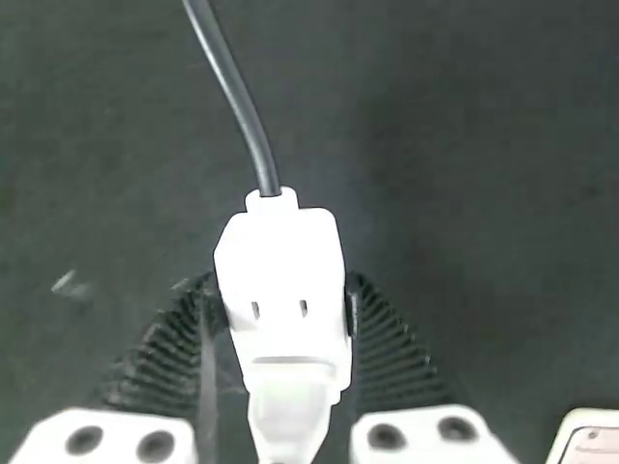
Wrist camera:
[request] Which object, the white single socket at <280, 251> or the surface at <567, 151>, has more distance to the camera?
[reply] The farther one is the surface at <567, 151>.
